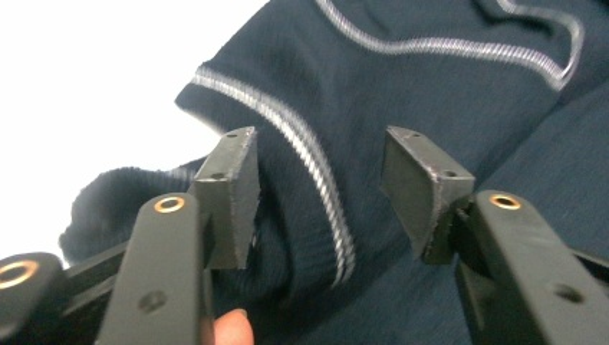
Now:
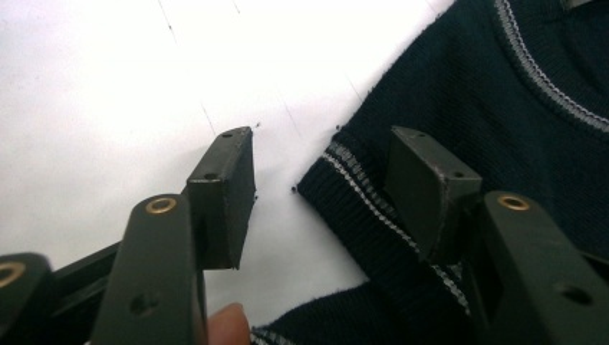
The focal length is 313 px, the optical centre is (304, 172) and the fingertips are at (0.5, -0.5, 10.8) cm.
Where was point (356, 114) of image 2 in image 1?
[219, 53]
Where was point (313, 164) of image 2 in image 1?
[185, 86]
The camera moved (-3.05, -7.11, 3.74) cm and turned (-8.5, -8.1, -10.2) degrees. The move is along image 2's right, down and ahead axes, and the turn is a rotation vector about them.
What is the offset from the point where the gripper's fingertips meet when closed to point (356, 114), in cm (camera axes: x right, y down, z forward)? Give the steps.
Match in image 1: (219, 53)
Lens distortion: small
Corrected for the turn = (219, 53) rotated by (8.5, 8.1, 10.2) degrees = (288, -10)
Parallax in y = -10 - 114 = -124 px
Pixels from centre = -10 - 172 = -182 px
Depth = (focal length × move down - pixels from centre × move ahead) / parallax = (313 × (-7.11) - (-182) × 3.74) / (-124) = (-2225.43 - (-680.68)) / (-124) = -1544.75 / (-124) = 12.5 cm
Right of the camera = (x - centre x) × depth / focal length = (356 - 304) × 12.5 / 313 = 2.1 cm
Down from the camera = (y - centre y) × depth / focal length = (114 - 172) × 12.5 / 313 = -2.3 cm
From the fingertips = (right, down, depth) - fingertips = (2.1, -2.3, 12.5) - (0.5, -0.5, 10.8) = (1.6, -1.8, 1.7) cm
Would closing now pinch that exact spot? no
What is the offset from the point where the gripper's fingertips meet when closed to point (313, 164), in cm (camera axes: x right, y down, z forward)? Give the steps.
Match in image 1: (185, 86)
Lens distortion: small
Corrected for the turn = (185, 86) rotated by (8.5, 8.1, 10.2) degrees = (249, 22)
Parallax in y = 22 - 164 = -142 px
Pixels from centre = 22 - 172 = -150 px
Depth = (focal length × move down - pixels from centre × move ahead) / parallax = (313 × (-7.11) - (-150) × 3.74) / (-142) = (-2225.43 - (-561)) / (-142) = -1664.43 / (-142) = 11.7 cm
Right of the camera = (x - centre x) × depth / focal length = (313 - 304) × 11.7 / 313 = 0.3 cm
Down from the camera = (y - centre y) × depth / focal length = (164 - 172) × 11.7 / 313 = -0.3 cm
From the fingertips = (right, down, depth) - fingertips = (0.3, -0.3, 11.7) - (0.5, -0.5, 10.8) = (-0.2, 0.2, 0.9) cm
Would closing now pinch that exact spot? maybe
